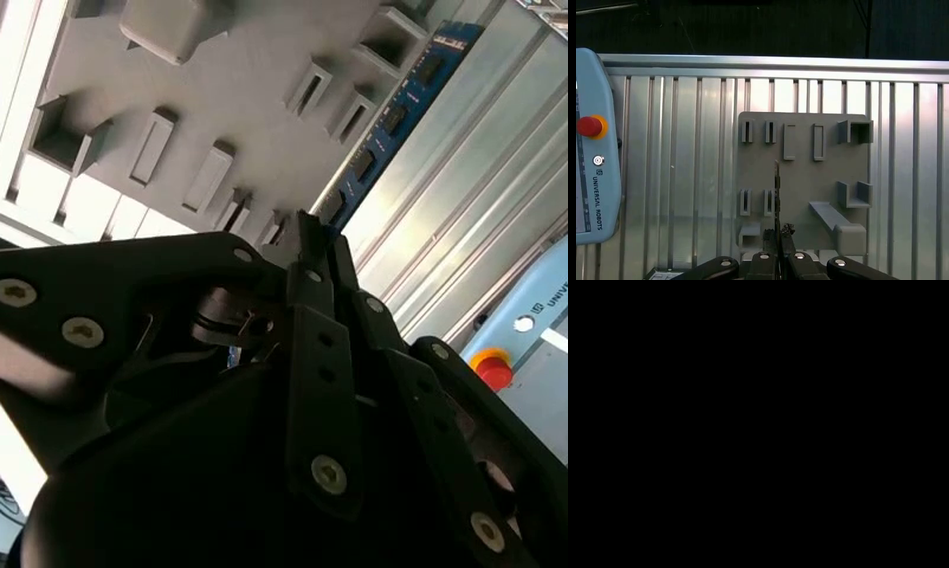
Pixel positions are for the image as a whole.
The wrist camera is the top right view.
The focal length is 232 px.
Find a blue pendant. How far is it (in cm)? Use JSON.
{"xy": [604, 146], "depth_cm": 34.0}
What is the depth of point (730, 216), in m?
0.37
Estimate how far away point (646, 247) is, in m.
0.38
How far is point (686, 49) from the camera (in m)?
1.18
